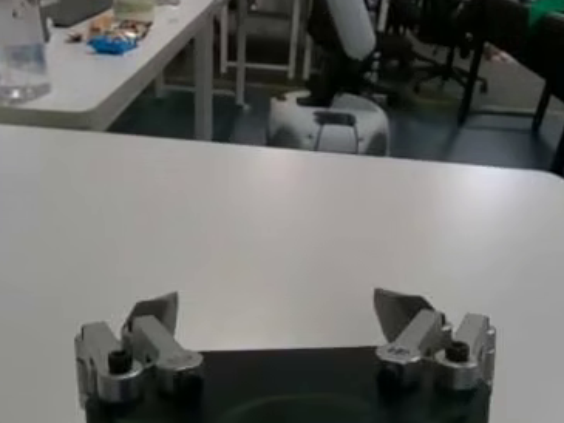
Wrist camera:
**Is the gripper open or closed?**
The gripper is open.

**what depth is point (45,213) at**
~45 centimeters

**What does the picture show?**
A robot gripper faces an empty white table in a room with another cluttered white table, a black office chair and a white machine-like object behind it.

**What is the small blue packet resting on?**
It is on the white table at the back left.

**distance from camera to point (258,213)?**
~48 centimeters

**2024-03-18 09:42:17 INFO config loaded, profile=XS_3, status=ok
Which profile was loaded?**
The loaded profile was XS_3.

